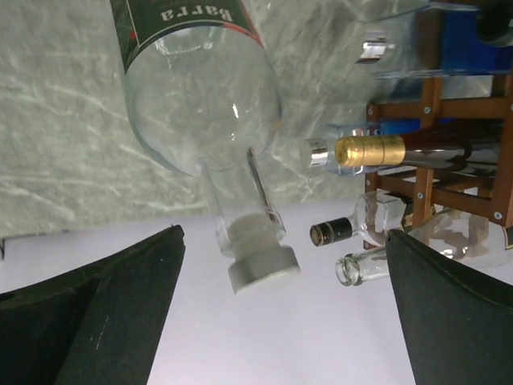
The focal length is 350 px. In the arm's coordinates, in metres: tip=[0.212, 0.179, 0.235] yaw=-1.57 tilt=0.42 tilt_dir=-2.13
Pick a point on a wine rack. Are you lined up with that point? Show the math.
Wine rack: at (511, 104)
Spot straight below the gripper: (229, 93)
Offset right in the image ≈ 0.243 m
Offset up in the image ≈ -0.099 m
Image right, in the arm's axes = (cos(yaw), sin(yaw)) = (cos(-1.57), sin(-1.57)) = (0.001, -1.000)
Image up, in the arm's axes = (-sin(yaw), cos(yaw)) = (1.000, 0.001)
Move = offset right · image right + offset up · image up = 0.243 · (0.001, -1.000) + (-0.099) · (1.000, 0.001) = (-0.099, -0.243) m
Target = tip + move = (0.212, 0.179) + (-0.099, -0.243) = (0.113, -0.064) m
Length of the move = √((-0.099)² + (-0.243)²) = 0.262 m
Lined up (within 0.02 m)? 0.262 ≥ 0.02, so no
